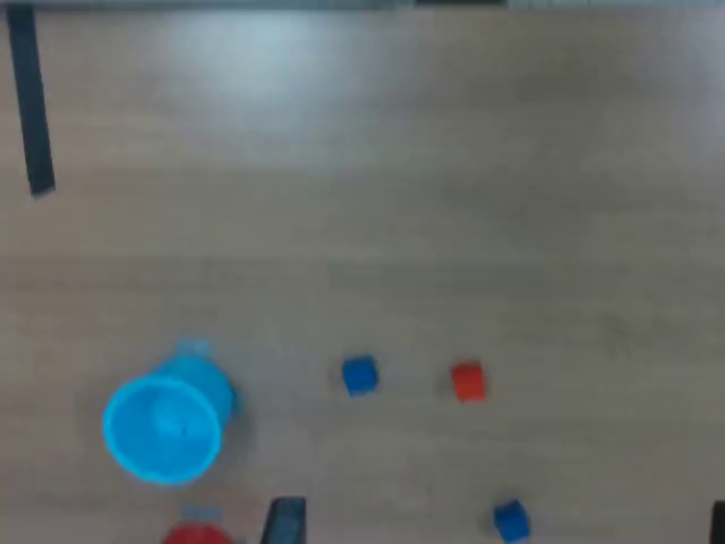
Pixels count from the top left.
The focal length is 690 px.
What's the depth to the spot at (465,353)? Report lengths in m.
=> 0.623 m
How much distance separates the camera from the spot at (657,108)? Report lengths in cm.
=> 55.4 cm
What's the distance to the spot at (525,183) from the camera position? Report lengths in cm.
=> 57.7 cm
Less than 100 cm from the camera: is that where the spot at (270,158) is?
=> yep
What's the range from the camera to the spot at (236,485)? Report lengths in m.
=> 0.679 m
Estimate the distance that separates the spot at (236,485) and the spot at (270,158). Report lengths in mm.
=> 321 mm
